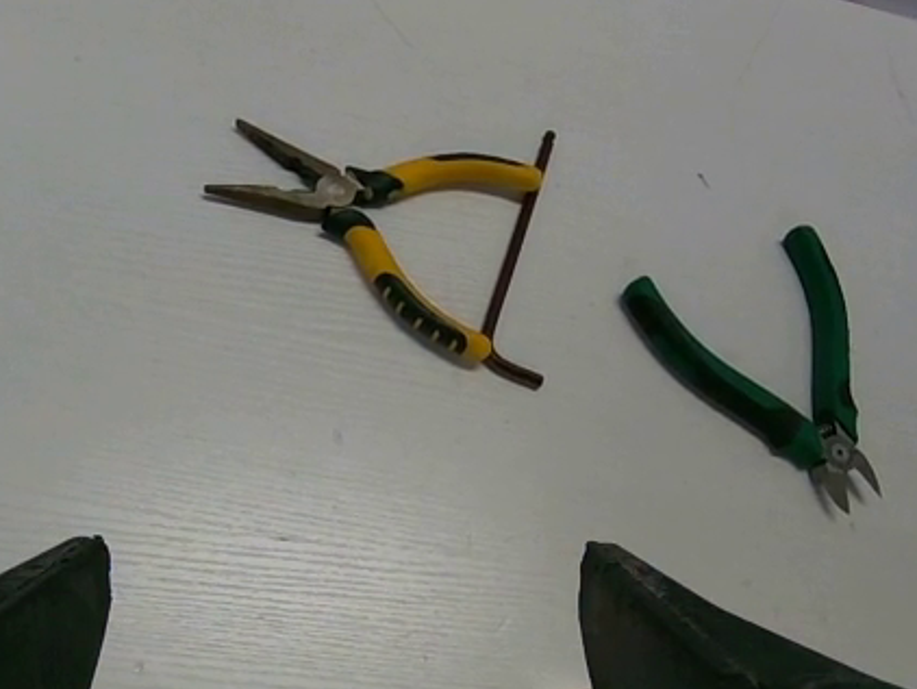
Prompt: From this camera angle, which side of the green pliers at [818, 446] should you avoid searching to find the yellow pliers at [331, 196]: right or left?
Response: right

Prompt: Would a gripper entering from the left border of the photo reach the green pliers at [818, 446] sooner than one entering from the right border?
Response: no

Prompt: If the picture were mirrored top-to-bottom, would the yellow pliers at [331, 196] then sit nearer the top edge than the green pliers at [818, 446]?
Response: no

